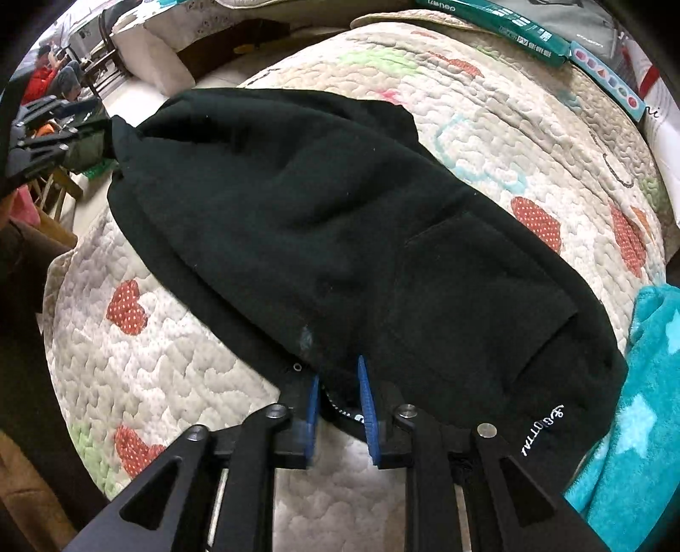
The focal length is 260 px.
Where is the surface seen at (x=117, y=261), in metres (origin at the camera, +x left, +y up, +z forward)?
(0.175, 0.025, 0.155)

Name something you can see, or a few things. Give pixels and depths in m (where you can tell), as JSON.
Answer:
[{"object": "teal blanket", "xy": [638, 404]}, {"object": "black pants", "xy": [340, 229], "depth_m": 0.141}, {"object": "heart-patterned quilt", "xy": [489, 128], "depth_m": 0.197}]

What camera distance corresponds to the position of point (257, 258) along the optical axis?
5.37 inches

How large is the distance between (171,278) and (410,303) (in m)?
0.149

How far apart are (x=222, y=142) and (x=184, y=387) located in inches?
6.87

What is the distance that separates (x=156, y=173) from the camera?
0.157 metres

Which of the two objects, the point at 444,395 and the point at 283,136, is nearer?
the point at 444,395

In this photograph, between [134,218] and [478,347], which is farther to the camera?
[134,218]

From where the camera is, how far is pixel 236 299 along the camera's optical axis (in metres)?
0.135

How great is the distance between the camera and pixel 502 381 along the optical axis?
0.403ft

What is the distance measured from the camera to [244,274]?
0.135m

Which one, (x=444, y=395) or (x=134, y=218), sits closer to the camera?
(x=444, y=395)

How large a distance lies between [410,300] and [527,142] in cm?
24.7

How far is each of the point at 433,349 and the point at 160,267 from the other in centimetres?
17.8

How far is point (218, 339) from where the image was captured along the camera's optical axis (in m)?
0.139

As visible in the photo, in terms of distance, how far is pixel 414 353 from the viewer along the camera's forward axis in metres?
0.129

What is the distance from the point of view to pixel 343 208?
0.142 m

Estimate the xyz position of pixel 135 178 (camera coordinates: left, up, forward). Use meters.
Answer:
(0.169, 0.096, 0.157)
